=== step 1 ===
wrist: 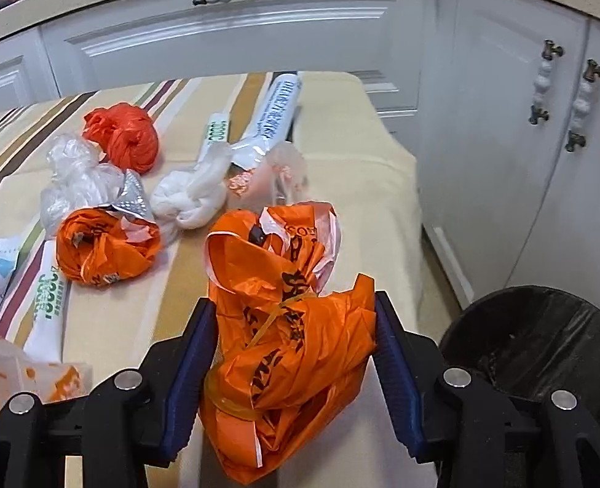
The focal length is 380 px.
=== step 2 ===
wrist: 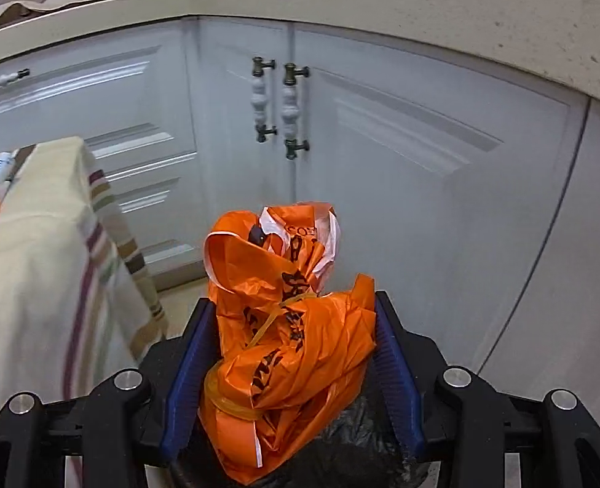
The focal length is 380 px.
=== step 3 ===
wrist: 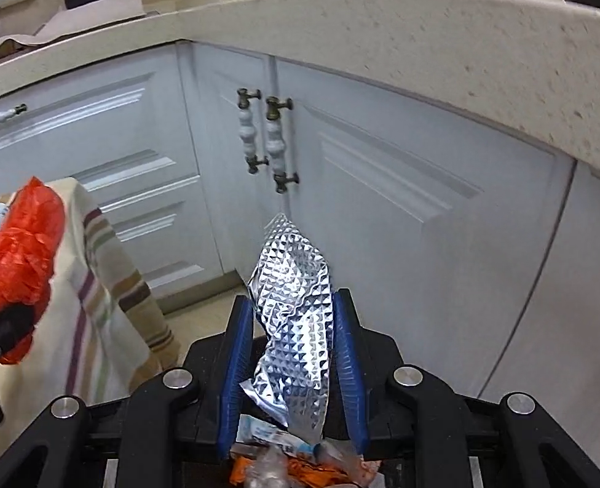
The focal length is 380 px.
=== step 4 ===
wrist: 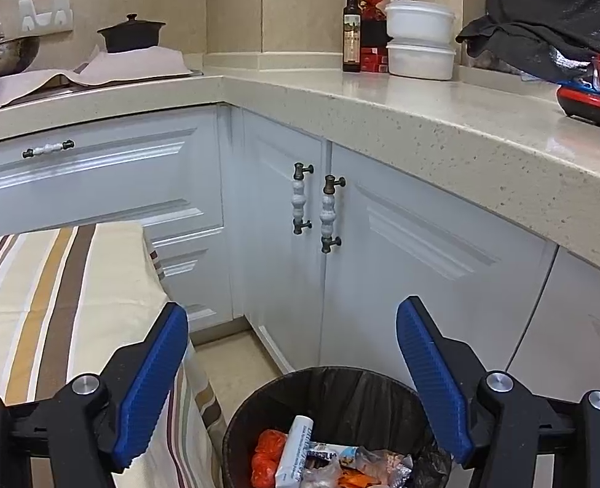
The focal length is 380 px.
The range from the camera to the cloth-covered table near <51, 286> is 37.0cm.
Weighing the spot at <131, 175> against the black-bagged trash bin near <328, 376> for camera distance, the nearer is the black-bagged trash bin near <328, 376>.
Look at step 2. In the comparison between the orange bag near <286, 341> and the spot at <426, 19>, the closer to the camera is the orange bag near <286, 341>.
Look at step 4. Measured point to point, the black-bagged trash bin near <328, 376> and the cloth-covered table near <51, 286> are 38.2cm apart.
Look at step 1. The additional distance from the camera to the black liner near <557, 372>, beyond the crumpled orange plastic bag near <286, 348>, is 27.2cm.
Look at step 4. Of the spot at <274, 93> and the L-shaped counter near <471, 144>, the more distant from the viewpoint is the spot at <274, 93>.
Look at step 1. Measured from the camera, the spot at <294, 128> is 30.9cm away.
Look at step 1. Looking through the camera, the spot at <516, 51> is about 43.5cm away.
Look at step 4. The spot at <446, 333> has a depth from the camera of 40.2cm.
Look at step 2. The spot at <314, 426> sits 9.2cm from the camera.
